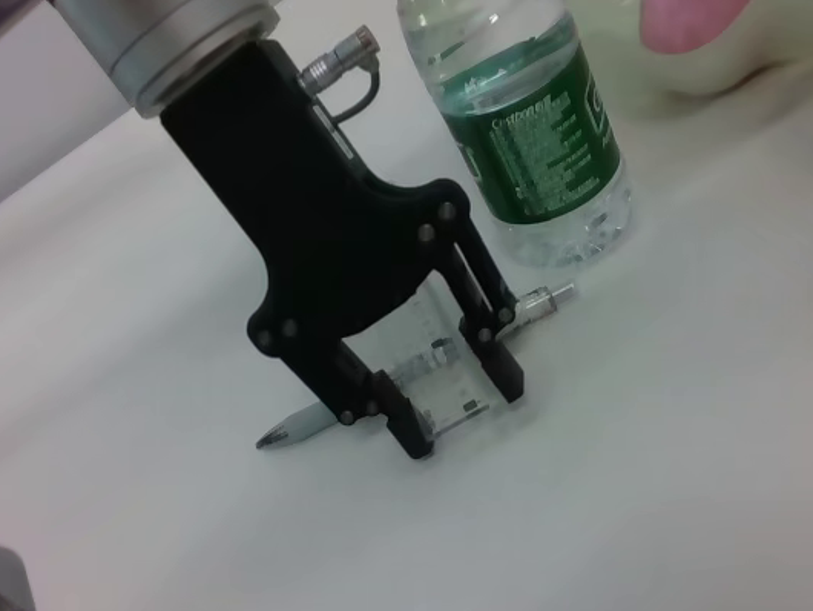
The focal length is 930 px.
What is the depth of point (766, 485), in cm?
28.3
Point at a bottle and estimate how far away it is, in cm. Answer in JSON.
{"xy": [499, 59], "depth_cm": 32.9}
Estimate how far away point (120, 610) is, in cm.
36.7
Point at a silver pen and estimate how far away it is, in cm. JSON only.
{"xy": [543, 301], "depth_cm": 37.4}
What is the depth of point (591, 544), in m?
0.295
